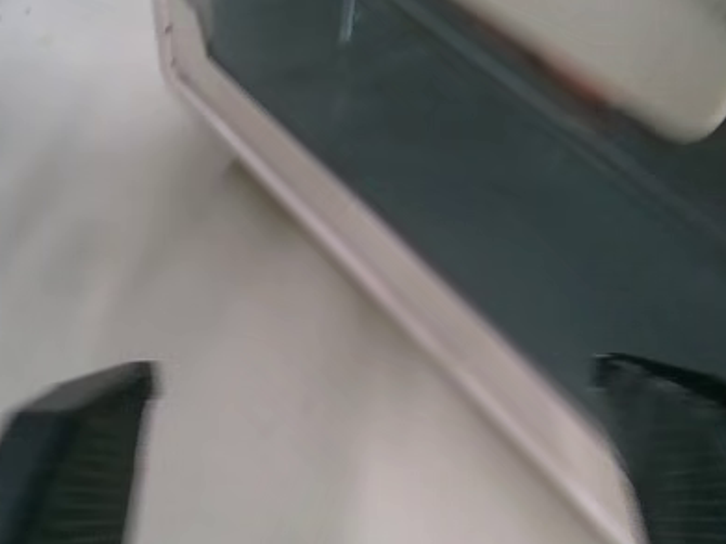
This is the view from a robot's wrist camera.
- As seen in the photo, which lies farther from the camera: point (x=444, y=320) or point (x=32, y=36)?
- Point (x=32, y=36)
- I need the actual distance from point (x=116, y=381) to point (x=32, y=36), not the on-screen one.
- 26.9 cm
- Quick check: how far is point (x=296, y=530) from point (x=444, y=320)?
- 6.7 cm
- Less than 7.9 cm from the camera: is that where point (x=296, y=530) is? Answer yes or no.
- No
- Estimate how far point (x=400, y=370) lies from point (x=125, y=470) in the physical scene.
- 13.9 cm
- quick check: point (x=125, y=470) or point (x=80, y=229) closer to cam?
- Point (x=125, y=470)
